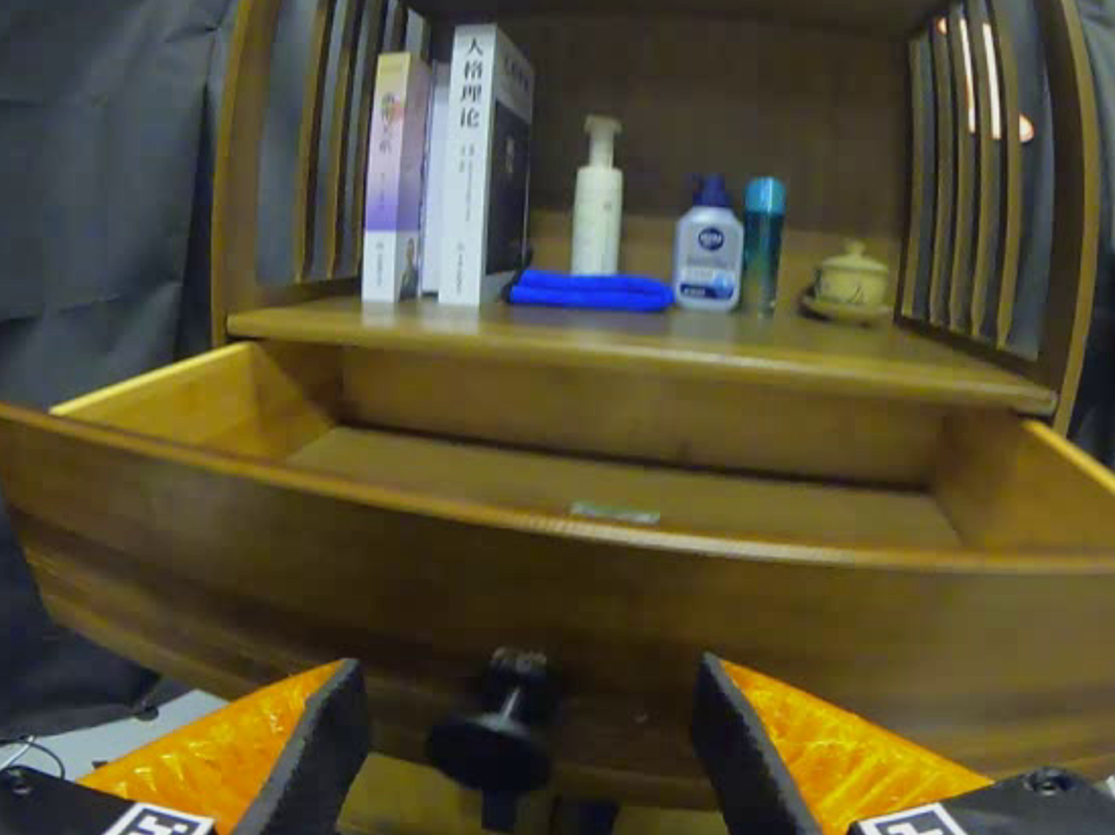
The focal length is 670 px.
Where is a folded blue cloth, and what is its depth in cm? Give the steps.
Location: (589, 291)
Opposite edges: (507, 287), (673, 295)
Span in pixels = √((673 - 507)² + (295 - 287)²) = 166 px
True span ≈ 13.7 cm
Distance = focal length × true span / span in pixels = 670 × 13.7 / 166 = 55.3 cm
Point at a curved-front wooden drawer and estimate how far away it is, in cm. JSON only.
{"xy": [612, 598], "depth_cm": 17.3}
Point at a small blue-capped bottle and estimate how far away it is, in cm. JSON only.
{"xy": [709, 246], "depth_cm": 55.4}
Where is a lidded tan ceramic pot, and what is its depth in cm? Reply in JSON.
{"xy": [851, 281], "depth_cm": 54.3}
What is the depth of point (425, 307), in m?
0.49
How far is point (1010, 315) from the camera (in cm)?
38.6
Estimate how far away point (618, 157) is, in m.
0.65
